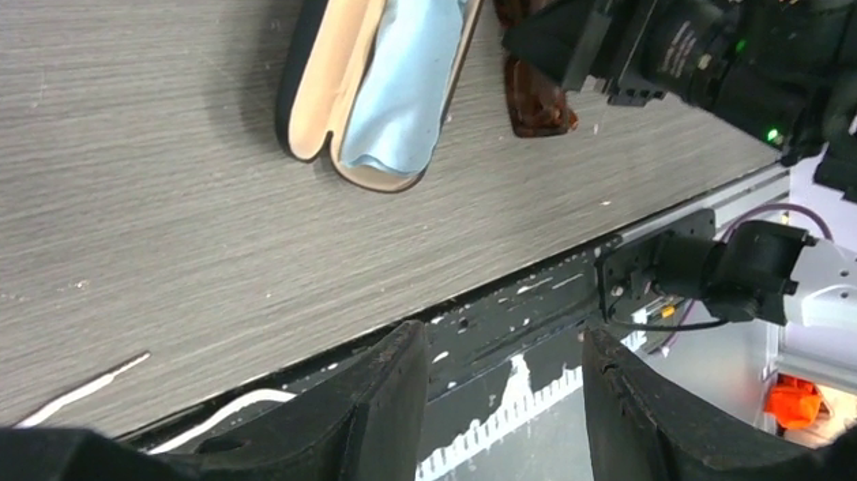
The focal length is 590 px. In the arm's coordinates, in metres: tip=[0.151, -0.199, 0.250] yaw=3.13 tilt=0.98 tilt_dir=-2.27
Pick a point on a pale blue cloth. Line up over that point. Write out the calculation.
Pale blue cloth: at (408, 55)
Where the gripper would land: (207, 242)
Offset right in the image ~ 0.113 m
Offset up in the image ~ 0.106 m
Image right, in the arm's axes = (cos(yaw), sin(yaw)) = (cos(3.13), sin(3.13)) = (-1.000, 0.012)
Image up, in the arm's axes = (-sin(yaw), cos(yaw)) = (-0.012, -1.000)
Move = offset right * image right + offset up * image up = 0.113 * (-1.000, 0.012) + 0.106 * (-0.012, -1.000) = (-0.114, -0.105) m
Goal = tip + move = (0.151, -0.199) + (-0.114, -0.105) = (0.037, -0.304) m
Distance to move = sqrt((-0.114)**2 + (-0.105)**2) = 0.155 m
Lined up before moving (within 0.02 m)? 0.155 >= 0.02, so no
